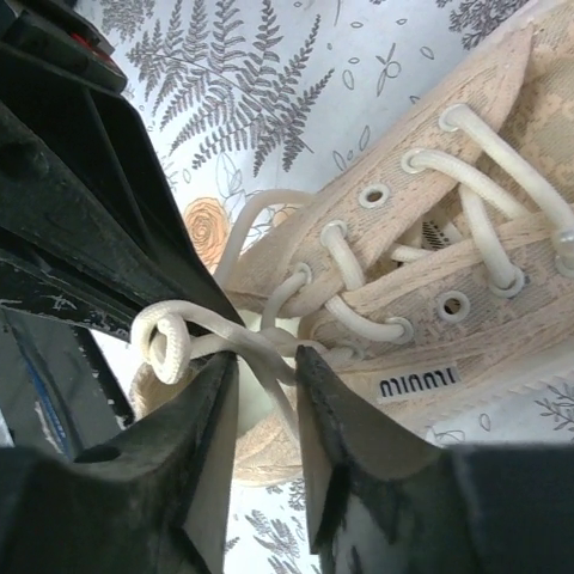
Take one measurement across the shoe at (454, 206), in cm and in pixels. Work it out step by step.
True size ≈ 9.1 cm
Opposite edges: (416, 104), (523, 390)
Apparent size = √((523 − 416)² + (390 − 104)²) = 305 px
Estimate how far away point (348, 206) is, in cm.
15.0
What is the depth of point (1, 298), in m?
0.12
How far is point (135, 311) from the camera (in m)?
0.13
